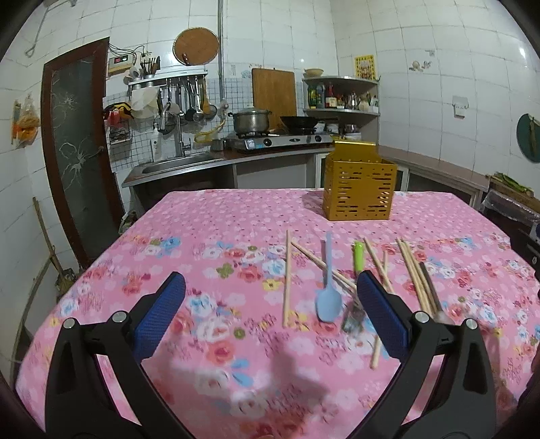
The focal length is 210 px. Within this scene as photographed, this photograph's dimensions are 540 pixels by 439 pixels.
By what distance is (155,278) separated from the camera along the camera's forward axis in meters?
0.277

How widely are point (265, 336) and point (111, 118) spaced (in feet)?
5.311

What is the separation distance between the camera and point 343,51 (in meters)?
1.659

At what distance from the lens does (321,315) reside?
215 mm

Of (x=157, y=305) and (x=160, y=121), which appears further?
(x=160, y=121)

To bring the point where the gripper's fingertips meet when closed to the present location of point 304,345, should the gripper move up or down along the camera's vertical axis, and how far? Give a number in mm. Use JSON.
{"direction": "down", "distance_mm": 102}

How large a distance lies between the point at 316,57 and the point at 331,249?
2.176m

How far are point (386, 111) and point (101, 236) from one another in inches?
109.69

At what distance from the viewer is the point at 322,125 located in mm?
1844

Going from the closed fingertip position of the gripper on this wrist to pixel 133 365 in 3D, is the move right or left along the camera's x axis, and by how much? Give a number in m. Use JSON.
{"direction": "left", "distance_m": 0.041}

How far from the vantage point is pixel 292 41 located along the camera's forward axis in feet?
4.874

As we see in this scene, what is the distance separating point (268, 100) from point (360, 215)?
1556 mm

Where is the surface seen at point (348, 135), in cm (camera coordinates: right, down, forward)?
(74.9, -76.1, 179.5)

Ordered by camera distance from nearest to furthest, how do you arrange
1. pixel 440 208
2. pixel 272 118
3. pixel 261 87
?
pixel 440 208
pixel 261 87
pixel 272 118

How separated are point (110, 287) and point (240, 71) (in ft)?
5.743

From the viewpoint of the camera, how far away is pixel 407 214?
1.420 ft

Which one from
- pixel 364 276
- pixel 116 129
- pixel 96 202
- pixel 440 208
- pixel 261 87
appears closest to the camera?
pixel 364 276

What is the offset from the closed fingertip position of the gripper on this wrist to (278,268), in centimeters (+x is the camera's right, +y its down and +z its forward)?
(1.3, 4.4, 17.3)

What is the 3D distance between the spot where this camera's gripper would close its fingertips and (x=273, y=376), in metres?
0.121

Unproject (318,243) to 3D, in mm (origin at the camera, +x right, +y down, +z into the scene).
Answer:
(85, 49, 359)

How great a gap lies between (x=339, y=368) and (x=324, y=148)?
1440 millimetres

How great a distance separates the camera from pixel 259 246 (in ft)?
1.164

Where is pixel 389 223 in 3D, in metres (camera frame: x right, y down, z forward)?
(0.267, 0.017, 0.413)

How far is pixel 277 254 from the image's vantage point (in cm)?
33.4

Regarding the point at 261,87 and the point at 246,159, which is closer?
the point at 246,159

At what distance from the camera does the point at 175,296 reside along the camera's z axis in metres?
0.095

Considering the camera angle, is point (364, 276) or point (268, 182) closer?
point (364, 276)
